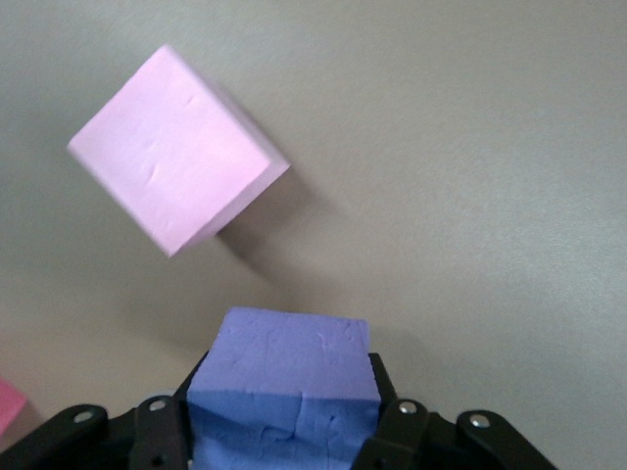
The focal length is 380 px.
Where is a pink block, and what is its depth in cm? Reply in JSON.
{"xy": [181, 159], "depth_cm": 15.4}
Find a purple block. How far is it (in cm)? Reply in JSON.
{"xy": [284, 394], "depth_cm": 12.1}
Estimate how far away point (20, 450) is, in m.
0.09
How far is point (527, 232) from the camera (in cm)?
20.7
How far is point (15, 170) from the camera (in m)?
0.22
